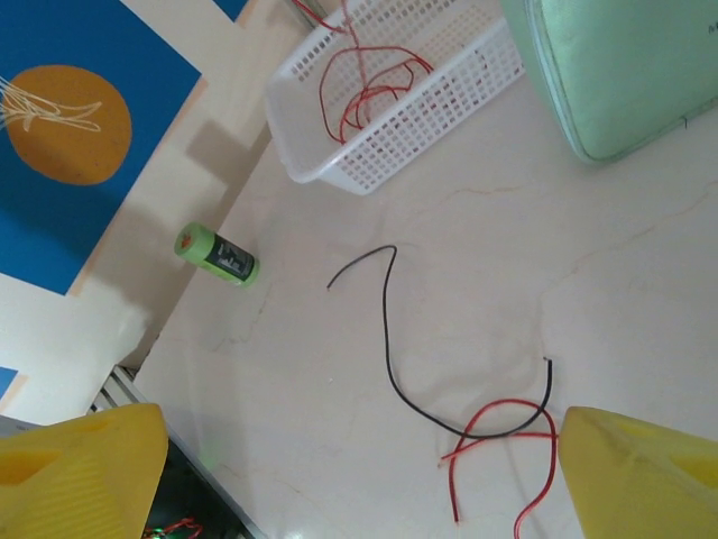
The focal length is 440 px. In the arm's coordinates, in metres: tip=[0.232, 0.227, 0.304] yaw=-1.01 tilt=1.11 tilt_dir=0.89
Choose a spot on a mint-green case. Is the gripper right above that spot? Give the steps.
Mint-green case: at (624, 70)
Where the gripper would land: (589, 502)
Gap right in the picture: about 0.104 m
Gap up in the picture: about 0.267 m
Picture right, in the arm's axes = (cos(yaw), sin(yaw)) = (cos(-1.01), sin(-1.01)) = (0.532, -0.847)
Picture up, in the arm's axes = (-sin(yaw), cos(yaw)) = (0.847, 0.532)
Move = gap right * picture right + gap up * picture up = 0.104 * (0.532, -0.847) + 0.267 * (0.847, 0.532) = (0.281, 0.054) m
Goal = tip + move = (0.232, 0.227) + (0.281, 0.054) = (0.513, 0.281) m
Distance to move = sqrt(0.281^2 + 0.054^2) = 0.286 m
Lined up (within 0.02 m)? 0.286 >= 0.02, so no
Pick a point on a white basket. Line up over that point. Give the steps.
White basket: at (477, 51)
Where the gripper would land: (589, 502)
Gap right in the picture: about 0.008 m (as if seen from straight overhead; perspective puts the point's pixel left of the landing spot)
Gap up in the picture: about 0.373 m
Picture right, in the arm's axes = (cos(yaw), sin(yaw)) = (cos(-1.01), sin(-1.01)) = (0.532, -0.847)
Picture up, in the arm's axes = (-sin(yaw), cos(yaw)) = (0.847, 0.532)
Move = gap right * picture right + gap up * picture up = 0.008 * (0.532, -0.847) + 0.373 * (0.847, 0.532) = (0.320, 0.192) m
Goal = tip + move = (0.232, 0.227) + (0.320, 0.192) = (0.552, 0.419) m
Distance to move = sqrt(0.320^2 + 0.192^2) = 0.373 m
Lined up to begin with (within 0.02 m)? 0.373 >= 0.02, so no
